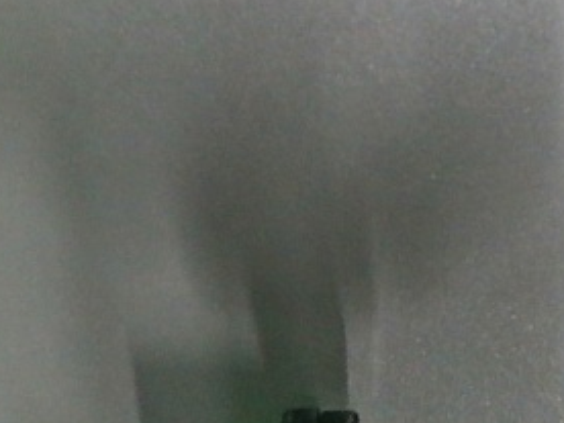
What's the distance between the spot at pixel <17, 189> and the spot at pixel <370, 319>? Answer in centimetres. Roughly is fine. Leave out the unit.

8

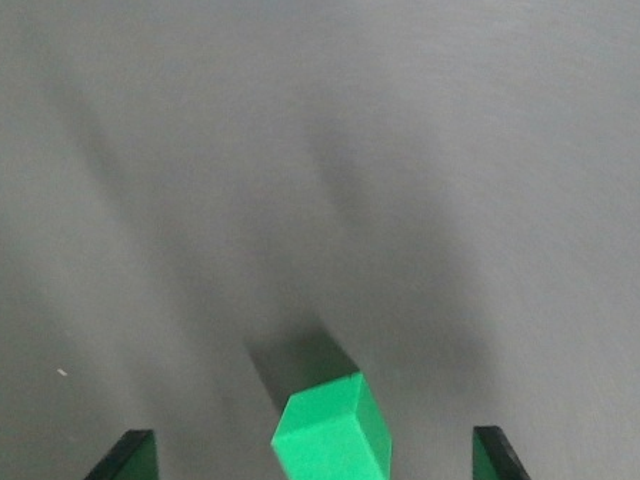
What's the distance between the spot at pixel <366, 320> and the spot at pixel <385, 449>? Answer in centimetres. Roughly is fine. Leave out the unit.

5

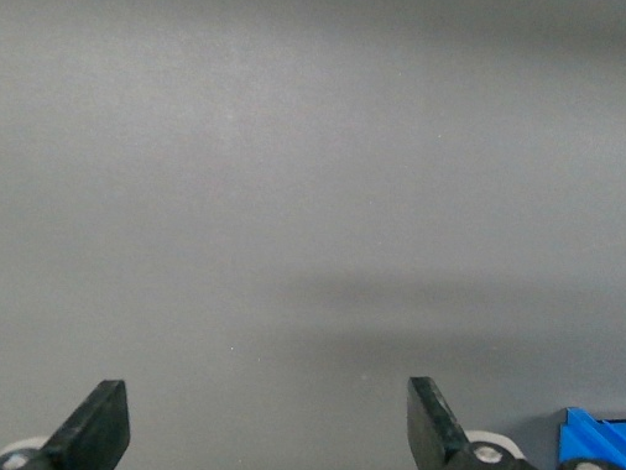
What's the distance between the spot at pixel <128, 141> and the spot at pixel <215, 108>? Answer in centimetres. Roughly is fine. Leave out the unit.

11

